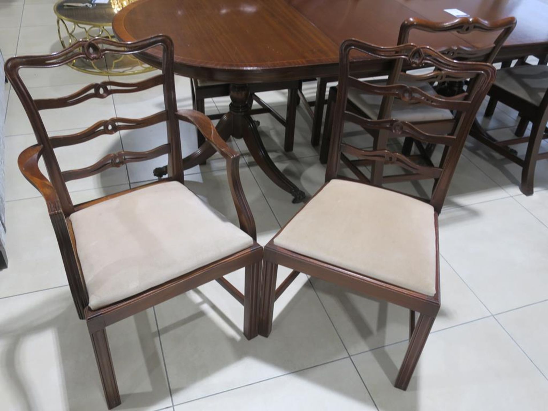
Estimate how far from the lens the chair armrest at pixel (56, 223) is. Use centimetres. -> 144.9 cm
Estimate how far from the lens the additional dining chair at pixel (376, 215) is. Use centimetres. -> 182.1 cm
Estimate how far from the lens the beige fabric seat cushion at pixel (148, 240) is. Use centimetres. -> 167.4 cm
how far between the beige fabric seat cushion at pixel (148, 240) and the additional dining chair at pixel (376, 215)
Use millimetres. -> 647 mm
